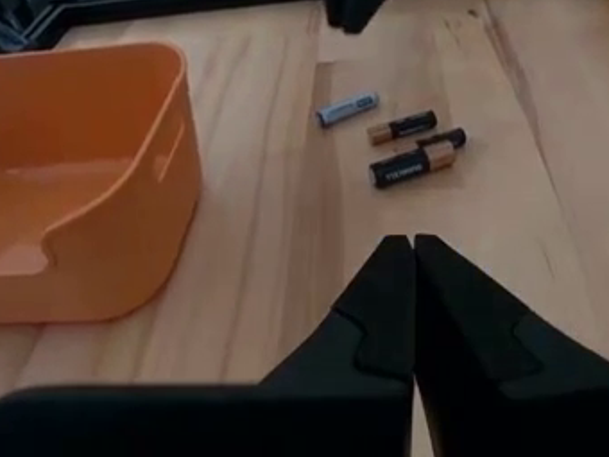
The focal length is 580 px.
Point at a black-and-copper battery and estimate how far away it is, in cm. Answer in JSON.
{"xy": [423, 162], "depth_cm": 32.2}
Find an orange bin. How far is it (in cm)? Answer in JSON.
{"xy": [40, 135], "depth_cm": 36.6}
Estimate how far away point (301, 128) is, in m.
0.38
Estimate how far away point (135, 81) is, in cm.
34.3
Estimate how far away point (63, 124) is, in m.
0.36
